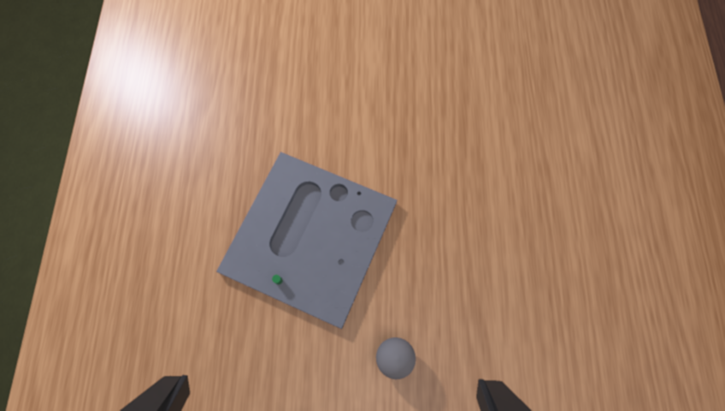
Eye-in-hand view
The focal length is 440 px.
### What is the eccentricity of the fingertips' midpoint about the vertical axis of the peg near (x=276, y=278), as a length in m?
0.109 meters

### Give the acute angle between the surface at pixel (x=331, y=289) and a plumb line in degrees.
90°

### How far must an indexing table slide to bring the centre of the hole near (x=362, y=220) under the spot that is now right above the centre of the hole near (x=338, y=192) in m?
0.043 meters

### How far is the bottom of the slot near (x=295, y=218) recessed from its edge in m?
0.010 meters

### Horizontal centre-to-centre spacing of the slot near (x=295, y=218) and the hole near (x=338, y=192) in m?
0.056 meters

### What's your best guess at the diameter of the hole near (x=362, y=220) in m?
0.025 meters

